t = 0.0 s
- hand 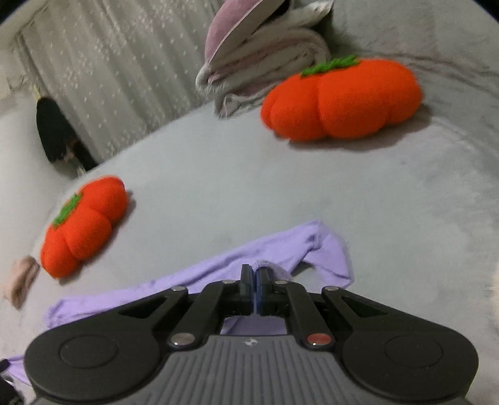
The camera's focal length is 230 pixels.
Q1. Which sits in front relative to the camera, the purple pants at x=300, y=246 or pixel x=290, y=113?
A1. purple pants at x=300, y=246

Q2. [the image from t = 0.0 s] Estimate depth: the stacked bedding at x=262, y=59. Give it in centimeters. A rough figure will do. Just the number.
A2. 71

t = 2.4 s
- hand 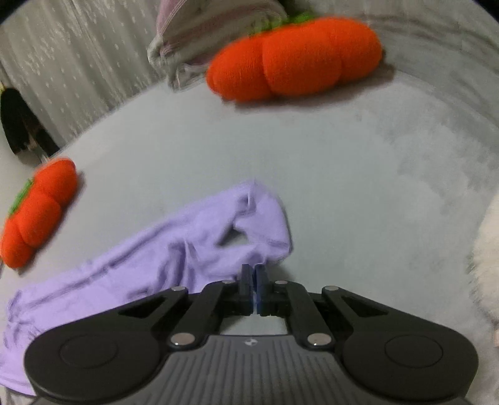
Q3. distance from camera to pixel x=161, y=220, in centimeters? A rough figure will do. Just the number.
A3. 28

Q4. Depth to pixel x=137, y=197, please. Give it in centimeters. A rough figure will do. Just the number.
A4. 35

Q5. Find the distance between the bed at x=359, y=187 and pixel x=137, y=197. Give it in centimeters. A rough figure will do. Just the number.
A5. 32

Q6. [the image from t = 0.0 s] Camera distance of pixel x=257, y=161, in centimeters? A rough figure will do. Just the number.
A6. 52

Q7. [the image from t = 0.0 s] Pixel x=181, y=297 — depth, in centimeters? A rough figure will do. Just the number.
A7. 8

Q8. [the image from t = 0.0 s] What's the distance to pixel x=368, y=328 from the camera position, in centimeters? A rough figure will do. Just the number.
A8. 6

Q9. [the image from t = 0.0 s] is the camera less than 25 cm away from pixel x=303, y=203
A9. no

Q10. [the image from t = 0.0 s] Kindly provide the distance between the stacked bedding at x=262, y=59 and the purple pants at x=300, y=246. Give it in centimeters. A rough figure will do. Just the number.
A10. 75

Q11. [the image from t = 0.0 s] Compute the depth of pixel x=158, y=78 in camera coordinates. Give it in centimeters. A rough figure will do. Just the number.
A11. 186

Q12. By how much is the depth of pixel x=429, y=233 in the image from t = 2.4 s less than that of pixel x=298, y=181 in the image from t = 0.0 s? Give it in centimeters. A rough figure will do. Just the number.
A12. 24

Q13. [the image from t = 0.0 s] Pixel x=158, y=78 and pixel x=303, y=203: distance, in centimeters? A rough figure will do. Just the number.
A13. 222

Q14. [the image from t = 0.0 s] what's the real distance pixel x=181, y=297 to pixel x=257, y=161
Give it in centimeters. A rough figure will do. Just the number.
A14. 46

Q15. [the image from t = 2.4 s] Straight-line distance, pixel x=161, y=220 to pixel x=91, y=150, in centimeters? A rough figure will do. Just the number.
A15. 66

